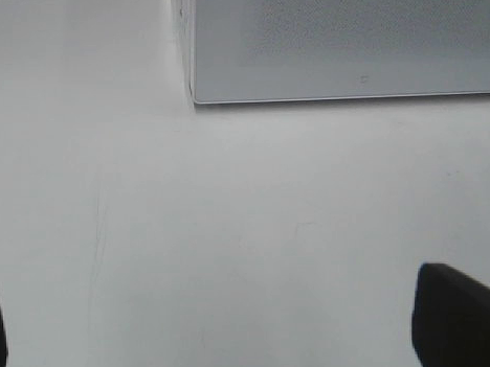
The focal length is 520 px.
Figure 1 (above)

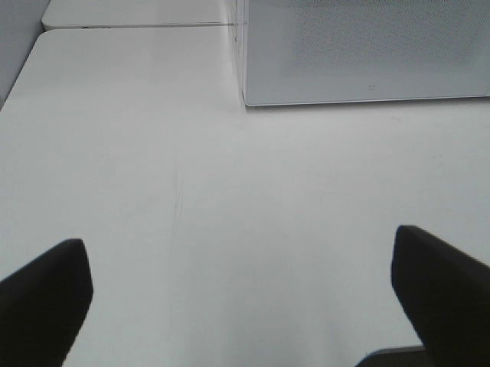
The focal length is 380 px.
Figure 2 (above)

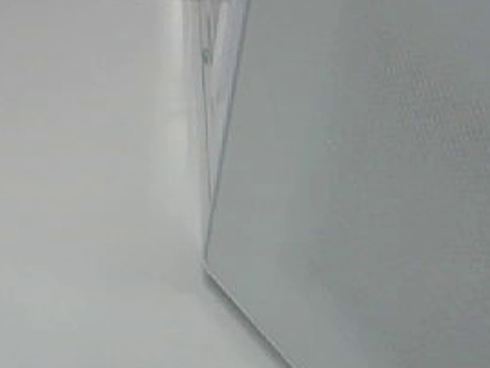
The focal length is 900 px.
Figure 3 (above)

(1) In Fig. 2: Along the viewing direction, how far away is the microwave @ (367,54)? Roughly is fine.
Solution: 20 inches from the camera.
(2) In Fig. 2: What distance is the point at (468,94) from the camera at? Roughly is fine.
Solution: About 22 inches from the camera.
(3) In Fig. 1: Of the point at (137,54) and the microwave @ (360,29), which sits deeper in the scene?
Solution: The point at (137,54) is more distant.
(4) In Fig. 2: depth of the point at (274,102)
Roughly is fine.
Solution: It's about 22 inches away.
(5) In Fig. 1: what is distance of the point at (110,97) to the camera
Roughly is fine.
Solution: I'd estimate 23 inches.
